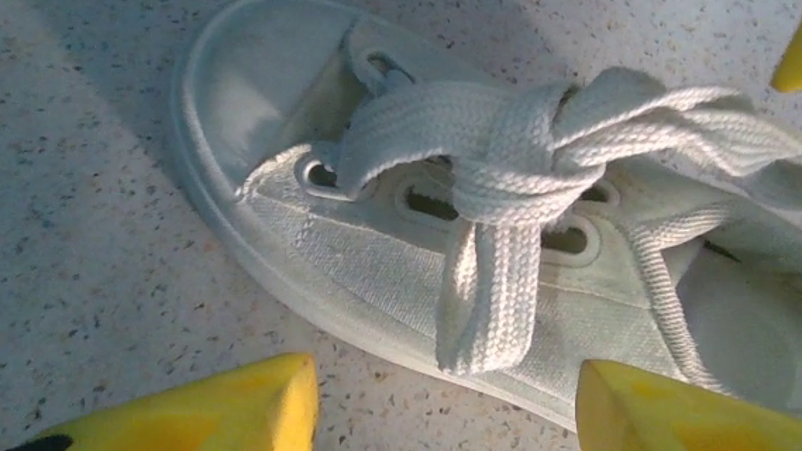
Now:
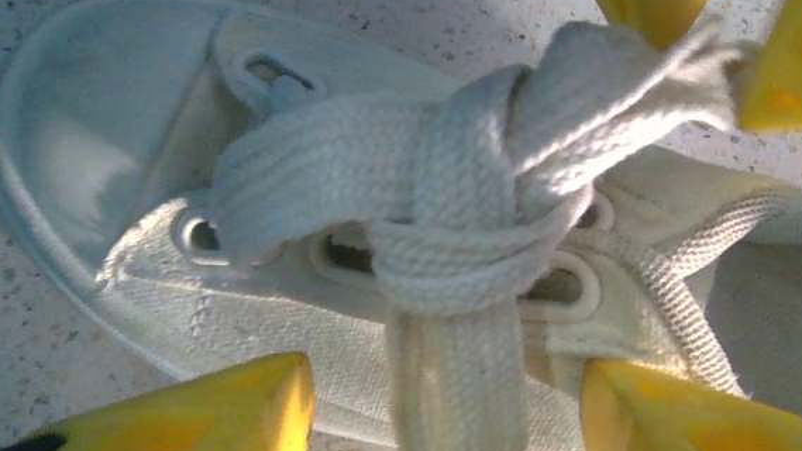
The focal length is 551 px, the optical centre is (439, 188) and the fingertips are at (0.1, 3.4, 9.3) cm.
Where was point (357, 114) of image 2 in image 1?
[461, 92]
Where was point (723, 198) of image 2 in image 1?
[698, 200]
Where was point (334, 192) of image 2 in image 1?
[439, 136]
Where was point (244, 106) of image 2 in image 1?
[363, 87]
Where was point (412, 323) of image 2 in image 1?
[471, 228]
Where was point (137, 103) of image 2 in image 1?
[286, 72]
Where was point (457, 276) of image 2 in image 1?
[507, 200]
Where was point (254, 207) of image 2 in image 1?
[379, 142]
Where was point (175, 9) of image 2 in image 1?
[321, 9]
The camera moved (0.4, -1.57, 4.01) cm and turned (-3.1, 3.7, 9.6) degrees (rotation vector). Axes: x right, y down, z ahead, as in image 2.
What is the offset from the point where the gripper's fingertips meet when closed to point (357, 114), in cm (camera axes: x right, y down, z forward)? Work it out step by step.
In image 1: (461, 92)
Lens distortion: small
With the camera's turn undone = (461, 92) rotated by (3.1, -3.7, -9.6) degrees = (407, 62)
Shift in y = 62 - 114 = -52 px
Pixels from centre = 62 - 188 = -126 px
Depth = (focal length * move down - pixels from centre * move ahead) / shift = (551 * (-1.57) - (-126) * 4.01) / (-52) = (-865.07 - (-505.26)) / (-52) = -359.81 / (-52) = 6.9 cm
Right of the camera = (x - centre x) * depth / focal length = (357 - 439) * 6.9 / 551 = -1.0 cm
Down from the camera = (y - centre y) * depth / focal length = (114 - 188) * 6.9 / 551 = -0.9 cm
Offset = (right, down, depth) - fingertips = (-1.0, -0.9, 6.9) - (0.1, 3.4, 9.3) = (-1.1, -4.3, -2.4) cm
Would closing now pinch that exact spot? no
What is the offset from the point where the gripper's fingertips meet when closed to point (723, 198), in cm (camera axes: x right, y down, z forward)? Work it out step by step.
In image 1: (698, 200)
Lens distortion: small
With the camera's turn undone = (698, 200) rotated by (3.1, -3.7, -9.6) degrees = (652, 131)
Shift in x = 652 - 723 = -71 px
Pixels from centre = 652 - 439 = 213 px
Depth = (focal length * move right - pixels from centre * move ahead) / shift = (551 * 0.4 - 213 * 4.01) / (-71) = (220.4 - 854.13) / (-71) = -633.73 / (-71) = 8.9 cm
Right of the camera = (x - centre x) * depth / focal length = (723 - 439) * 8.9 / 551 = 4.6 cm
Down from the camera = (y - centre y) * depth / focal length = (198 - 188) * 8.9 / 551 = 0.2 cm
Offset = (right, down, depth) - fingertips = (4.6, 0.2, 8.9) - (0.1, 3.4, 9.3) = (4.5, -3.2, -0.4) cm
Would closing now pinch that exact spot? no
